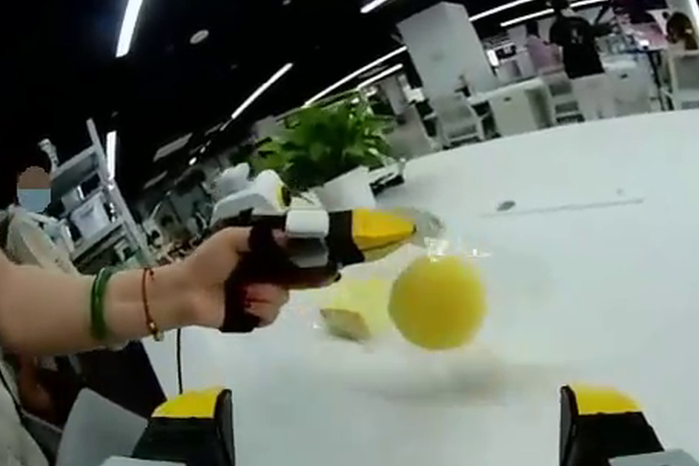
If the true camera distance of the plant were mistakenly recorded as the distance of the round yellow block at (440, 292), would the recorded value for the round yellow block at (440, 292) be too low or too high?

too high

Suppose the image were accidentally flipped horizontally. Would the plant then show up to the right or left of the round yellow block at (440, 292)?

right

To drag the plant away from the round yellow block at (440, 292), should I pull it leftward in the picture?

yes

